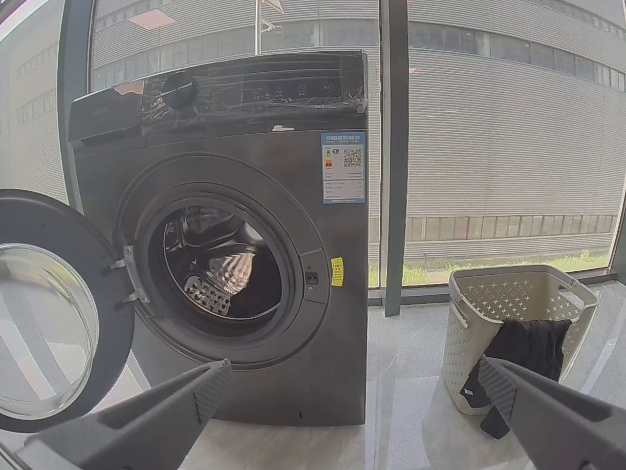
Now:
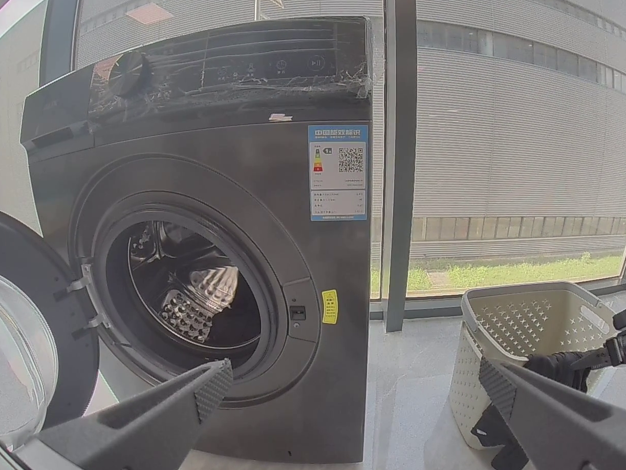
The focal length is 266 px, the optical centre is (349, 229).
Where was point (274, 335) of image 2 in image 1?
[292, 297]
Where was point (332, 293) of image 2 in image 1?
[339, 260]
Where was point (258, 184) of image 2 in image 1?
[283, 176]
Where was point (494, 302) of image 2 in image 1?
[478, 281]
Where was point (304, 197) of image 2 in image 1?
[318, 186]
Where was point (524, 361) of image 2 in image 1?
[500, 324]
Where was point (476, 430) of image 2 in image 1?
[464, 390]
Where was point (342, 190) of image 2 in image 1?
[347, 180]
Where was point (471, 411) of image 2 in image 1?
[460, 377]
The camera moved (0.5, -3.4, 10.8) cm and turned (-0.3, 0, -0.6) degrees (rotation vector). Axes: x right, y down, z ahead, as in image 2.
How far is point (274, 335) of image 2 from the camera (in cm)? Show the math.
Same point in image 1: (292, 297)
Lens distortion: too large to triangulate
Estimated depth ≈ 37.6 cm
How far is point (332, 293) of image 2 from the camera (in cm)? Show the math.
Same point in image 1: (339, 260)
Lens distortion: small
With the camera's turn undone = (339, 260) rotated by (0.3, 0, 0.6) degrees = (339, 258)
Disparity in y = 258 − 293 = -35 px
Pixels from centre = 258 − 229 = 29 px
Depth = (focal length × move down − pixels from centre × move ahead) / disparity = (266 × (-3.4) − 29 × 10.8) / (-35) = (-904.4 − 313.2) / (-35) = -1217.6 / (-35) = 34.8 cm
